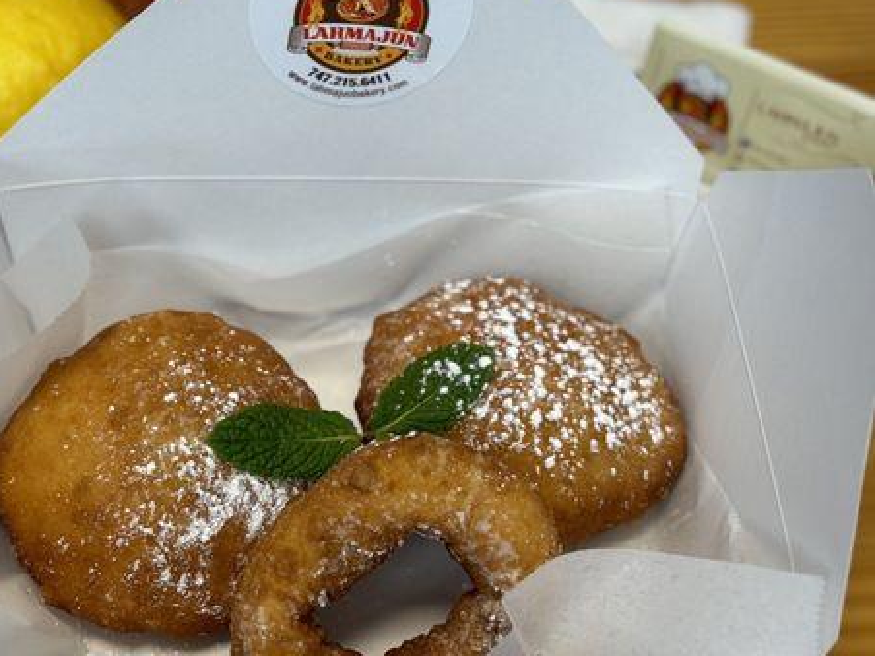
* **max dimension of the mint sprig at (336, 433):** 68 millimetres
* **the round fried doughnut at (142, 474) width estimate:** 76 millimetres
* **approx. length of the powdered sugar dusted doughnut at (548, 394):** 79 millimetres
